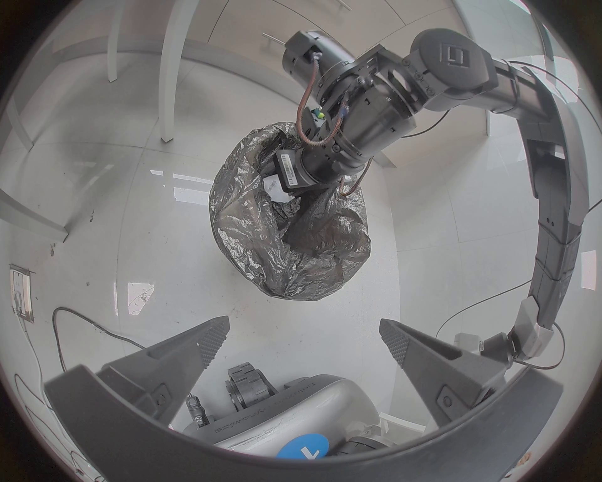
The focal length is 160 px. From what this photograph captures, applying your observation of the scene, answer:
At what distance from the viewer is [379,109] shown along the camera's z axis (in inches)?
4.35

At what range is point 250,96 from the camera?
47.2 cm

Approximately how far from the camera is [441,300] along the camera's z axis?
2.312 feet

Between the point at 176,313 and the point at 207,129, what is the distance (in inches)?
19.24

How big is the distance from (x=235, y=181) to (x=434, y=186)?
3.672 feet

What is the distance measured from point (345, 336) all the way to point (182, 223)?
644 millimetres

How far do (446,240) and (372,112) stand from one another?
3.217 ft

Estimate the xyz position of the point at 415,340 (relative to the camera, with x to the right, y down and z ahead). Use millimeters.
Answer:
(53, 45, 57)

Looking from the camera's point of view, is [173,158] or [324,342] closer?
[173,158]

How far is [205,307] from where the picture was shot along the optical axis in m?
0.318

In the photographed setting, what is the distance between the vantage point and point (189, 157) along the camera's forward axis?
0.338 m

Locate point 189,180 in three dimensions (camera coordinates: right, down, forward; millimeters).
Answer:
(-270, -149, 335)

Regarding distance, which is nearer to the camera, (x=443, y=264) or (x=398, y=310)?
(x=443, y=264)

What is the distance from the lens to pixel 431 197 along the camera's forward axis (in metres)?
0.801

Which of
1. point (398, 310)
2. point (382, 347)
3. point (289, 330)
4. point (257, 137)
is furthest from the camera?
point (398, 310)

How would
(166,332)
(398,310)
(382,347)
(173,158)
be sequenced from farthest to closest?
1. (398,310)
2. (382,347)
3. (173,158)
4. (166,332)

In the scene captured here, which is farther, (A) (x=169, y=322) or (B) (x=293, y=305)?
(B) (x=293, y=305)

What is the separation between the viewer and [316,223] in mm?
306

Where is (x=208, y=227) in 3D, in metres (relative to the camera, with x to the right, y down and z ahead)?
(-0.218, -0.035, 0.353)

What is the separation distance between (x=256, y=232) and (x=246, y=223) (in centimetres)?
1.3

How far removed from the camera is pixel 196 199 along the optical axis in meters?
0.342

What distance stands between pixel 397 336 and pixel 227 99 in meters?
0.707

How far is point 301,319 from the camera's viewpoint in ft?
1.511
